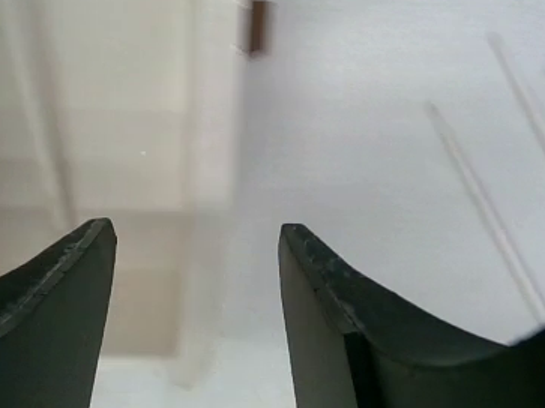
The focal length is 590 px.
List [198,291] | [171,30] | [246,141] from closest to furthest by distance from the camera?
[171,30]
[246,141]
[198,291]

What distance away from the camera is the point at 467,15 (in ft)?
0.848

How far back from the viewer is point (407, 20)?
10.04 inches

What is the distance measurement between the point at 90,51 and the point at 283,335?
165mm

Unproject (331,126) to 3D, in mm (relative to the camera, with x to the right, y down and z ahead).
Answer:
(26, -35, 266)

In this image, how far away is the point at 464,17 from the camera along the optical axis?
259 millimetres

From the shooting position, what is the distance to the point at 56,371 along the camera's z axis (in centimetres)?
10.1

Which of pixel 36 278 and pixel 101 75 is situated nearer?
pixel 36 278

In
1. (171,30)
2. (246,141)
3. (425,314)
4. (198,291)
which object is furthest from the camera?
(198,291)

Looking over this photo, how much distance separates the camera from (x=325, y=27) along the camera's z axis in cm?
25.1

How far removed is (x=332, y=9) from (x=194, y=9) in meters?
0.059

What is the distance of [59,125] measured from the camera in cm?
24.6

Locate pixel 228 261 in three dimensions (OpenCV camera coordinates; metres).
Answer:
(-0.021, 0.027, 0.282)

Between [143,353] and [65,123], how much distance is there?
0.121 metres

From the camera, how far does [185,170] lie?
26.1cm

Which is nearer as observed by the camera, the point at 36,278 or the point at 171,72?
the point at 36,278

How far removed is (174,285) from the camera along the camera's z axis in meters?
0.281

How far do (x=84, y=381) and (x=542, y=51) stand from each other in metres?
0.241

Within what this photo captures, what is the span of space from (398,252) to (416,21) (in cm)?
10.9

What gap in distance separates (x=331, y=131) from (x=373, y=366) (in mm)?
208

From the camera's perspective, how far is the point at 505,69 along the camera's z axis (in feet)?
0.885

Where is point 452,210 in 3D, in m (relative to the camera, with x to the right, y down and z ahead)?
(0.086, 0.003, 0.290)

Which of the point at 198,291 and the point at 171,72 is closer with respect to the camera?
the point at 171,72
